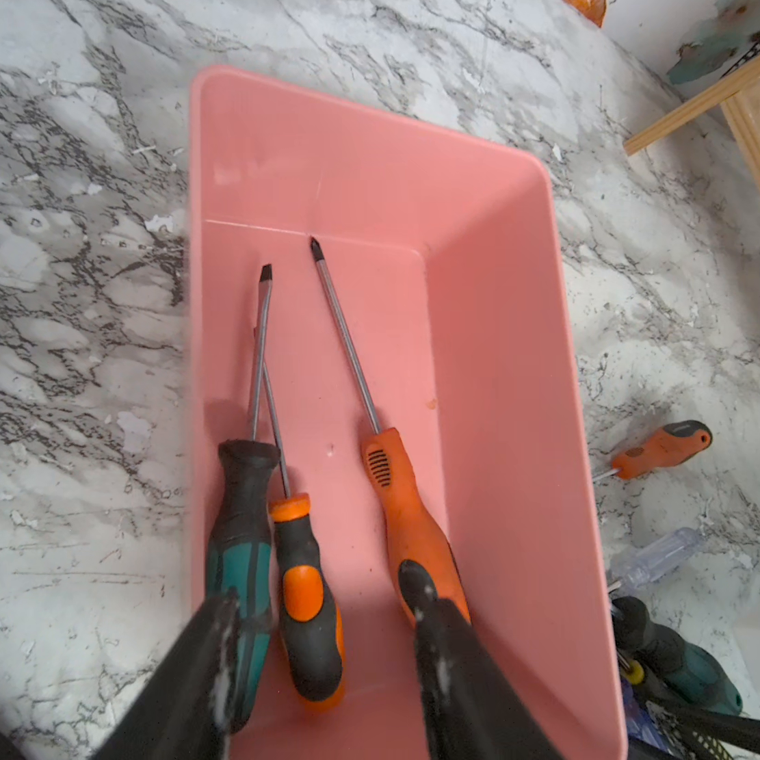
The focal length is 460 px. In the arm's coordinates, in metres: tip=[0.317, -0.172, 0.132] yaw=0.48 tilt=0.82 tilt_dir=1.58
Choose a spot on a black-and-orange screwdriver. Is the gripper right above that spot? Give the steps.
Black-and-orange screwdriver: pixel (307, 622)
Spot straight below the gripper: (226, 558)
Offset right in the image ≈ 0.035 m
Offset up in the image ≈ -0.026 m
Image right, in the arm's axes = (cos(yaw), sin(yaw)) = (cos(0.48), sin(0.48)) = (0.887, 0.462)
Image up, in the arm's axes = (-sin(yaw), cos(yaw)) = (-0.462, 0.887)
Move = offset right · image right + offset up · image up = 0.035 · (0.887, 0.462) + (-0.026) · (-0.462, 0.887) = (0.043, -0.007) m
New position = tip + move = (0.317, -0.172) + (0.043, -0.007) = (0.360, -0.179) m
Distance to move = √(0.043² + (-0.007)²) = 0.044 m
Lined up (within 0.02 m)? 0.044 ≥ 0.02, so no
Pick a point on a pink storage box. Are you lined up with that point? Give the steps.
Pink storage box: pixel (481, 336)
Spot straight below the gripper: (226, 558)
Offset right in the image ≈ 0.121 m
Offset up in the image ≈ 0.090 m
Image right, in the arm's axes = (cos(yaw), sin(yaw)) = (cos(0.48), sin(0.48)) = (0.887, 0.462)
Image up, in the arm's axes = (-sin(yaw), cos(yaw)) = (-0.462, 0.887)
Move = offset right · image right + offset up · image up = 0.121 · (0.887, 0.462) + 0.090 · (-0.462, 0.887) = (0.066, 0.136) m
New position = tip + move = (0.317, -0.172) + (0.066, 0.136) = (0.383, -0.036) m
Distance to move = √(0.066² + 0.136²) = 0.151 m
Lined up (within 0.02 m)? 0.151 ≥ 0.02, so no
